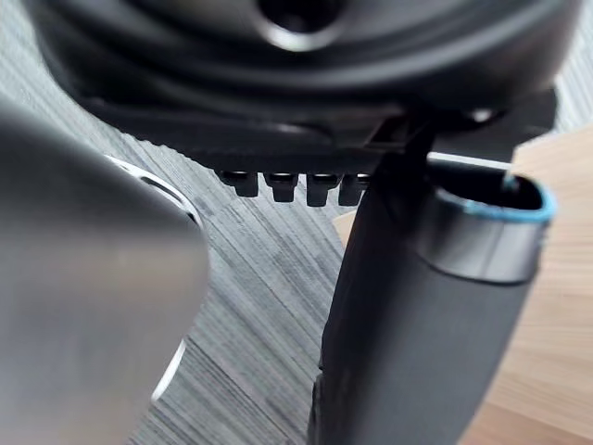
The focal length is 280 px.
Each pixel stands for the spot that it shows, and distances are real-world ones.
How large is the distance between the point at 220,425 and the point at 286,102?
67.1cm

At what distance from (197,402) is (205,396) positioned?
1.6 cm

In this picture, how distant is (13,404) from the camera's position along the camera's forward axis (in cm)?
9.5

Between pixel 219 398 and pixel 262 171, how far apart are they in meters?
0.61

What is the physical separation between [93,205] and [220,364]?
527 millimetres

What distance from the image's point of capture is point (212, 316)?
22.30 inches

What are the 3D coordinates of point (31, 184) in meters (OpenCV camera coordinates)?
(-0.106, -0.020, 0.105)

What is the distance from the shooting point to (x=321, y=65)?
0.131ft

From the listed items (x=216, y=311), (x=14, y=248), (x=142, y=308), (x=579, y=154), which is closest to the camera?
(x=14, y=248)

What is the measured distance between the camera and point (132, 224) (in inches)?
5.65

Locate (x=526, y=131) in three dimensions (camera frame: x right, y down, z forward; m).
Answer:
(0.037, -0.018, 0.047)

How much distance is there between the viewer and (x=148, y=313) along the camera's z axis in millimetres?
152

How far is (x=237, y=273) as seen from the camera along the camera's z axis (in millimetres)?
596

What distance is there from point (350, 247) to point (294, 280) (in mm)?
592

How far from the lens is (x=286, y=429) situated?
611 millimetres

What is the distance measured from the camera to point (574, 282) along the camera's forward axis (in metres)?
0.31

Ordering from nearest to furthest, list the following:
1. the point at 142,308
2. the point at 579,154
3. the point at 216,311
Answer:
the point at 142,308, the point at 579,154, the point at 216,311

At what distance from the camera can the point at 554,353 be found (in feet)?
1.20

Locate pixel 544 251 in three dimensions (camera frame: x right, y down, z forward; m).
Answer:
(0.271, 0.017, 0.316)

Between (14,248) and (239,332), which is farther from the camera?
(239,332)

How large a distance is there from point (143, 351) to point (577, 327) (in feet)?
1.48

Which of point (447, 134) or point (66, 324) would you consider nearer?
point (447, 134)

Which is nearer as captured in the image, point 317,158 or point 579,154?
point 317,158
